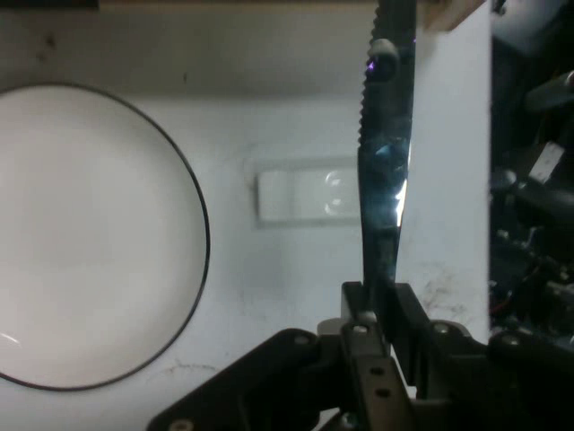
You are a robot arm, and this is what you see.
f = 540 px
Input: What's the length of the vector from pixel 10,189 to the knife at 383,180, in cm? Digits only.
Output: 27.4
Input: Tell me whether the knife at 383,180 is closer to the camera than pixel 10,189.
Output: Yes
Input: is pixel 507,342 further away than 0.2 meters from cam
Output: No
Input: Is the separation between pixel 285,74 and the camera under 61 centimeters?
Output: Yes
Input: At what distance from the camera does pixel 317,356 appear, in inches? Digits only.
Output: 5.2
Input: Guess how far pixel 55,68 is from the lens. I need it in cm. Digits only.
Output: 34.5
